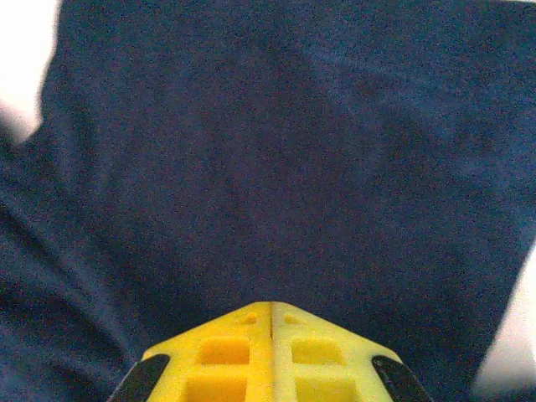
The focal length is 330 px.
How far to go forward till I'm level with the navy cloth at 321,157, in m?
0.044
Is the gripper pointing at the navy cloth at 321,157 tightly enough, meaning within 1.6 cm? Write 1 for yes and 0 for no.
0
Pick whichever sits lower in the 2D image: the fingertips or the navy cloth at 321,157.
the fingertips
